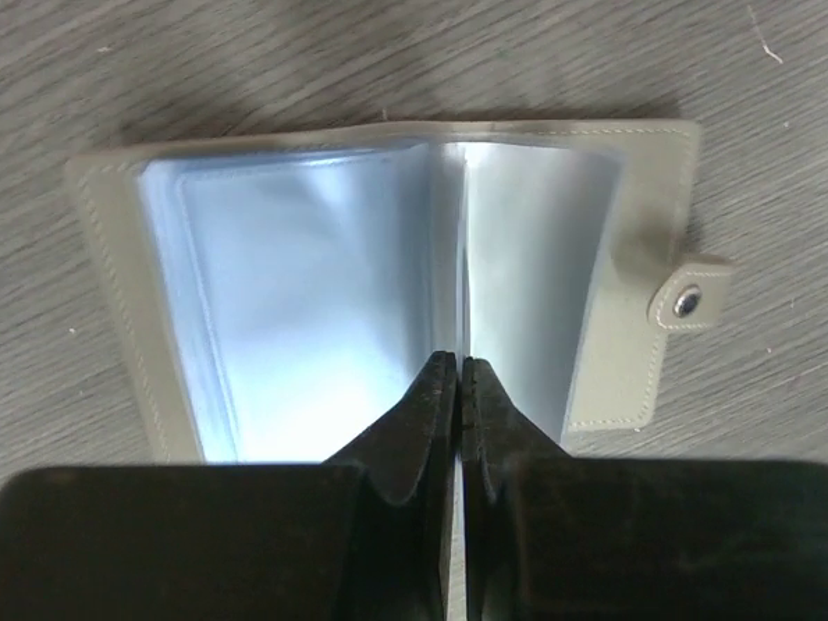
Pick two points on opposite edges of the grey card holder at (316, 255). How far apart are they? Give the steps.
Real size ≈ 17.8 cm
Edges: (113, 312), (721, 259)
Apparent size = √((721 − 113)² + (312 − 259)²) = 610 px
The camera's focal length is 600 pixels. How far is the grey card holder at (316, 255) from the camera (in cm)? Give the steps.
Distance from the camera = focal length × real size ÷ apparent size = 600 × 17.8 ÷ 610 = 17.5 cm
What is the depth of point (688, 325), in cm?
18.0
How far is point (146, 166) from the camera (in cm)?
15.0
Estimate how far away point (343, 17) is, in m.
0.143
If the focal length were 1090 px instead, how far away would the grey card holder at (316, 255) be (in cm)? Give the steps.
Distance from the camera = focal length × real size ÷ apparent size = 1090 × 17.8 ÷ 610 = 31.8 cm
